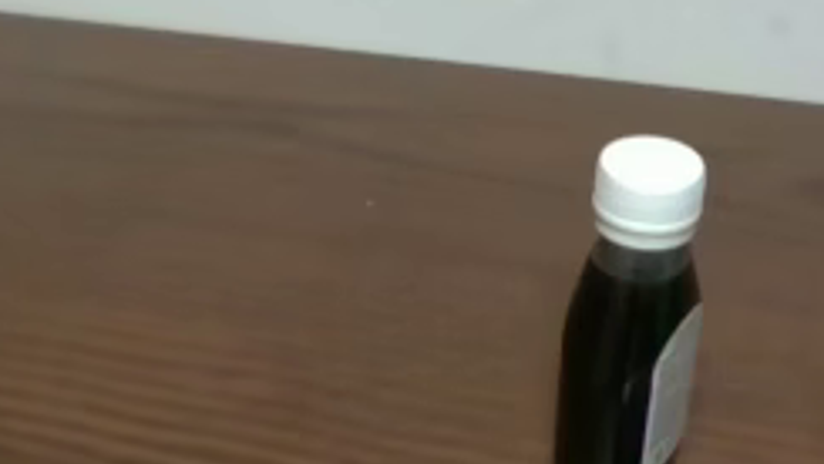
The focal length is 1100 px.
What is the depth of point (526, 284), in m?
0.446
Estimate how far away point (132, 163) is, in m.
0.521
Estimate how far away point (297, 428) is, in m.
0.367
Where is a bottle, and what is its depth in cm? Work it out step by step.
Location: (630, 337)
Opposite edges: (570, 312), (696, 332)
Span in pixels = sqrt((696 - 570)^2 + (332 - 312)^2) = 128 px
Real span ≈ 3.7 cm
Depth = focal length * real span / span in pixels = 1100 * 3.7 / 128 = 31.8 cm
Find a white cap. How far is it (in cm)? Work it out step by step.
Location: (654, 173)
Opposite edges: (649, 136), (649, 247)
Span in pixels = 247 - 136 = 111 px
Real span ≈ 3.1 cm
Depth = focal length * real span / span in pixels = 1100 * 3.1 / 111 = 30.7 cm
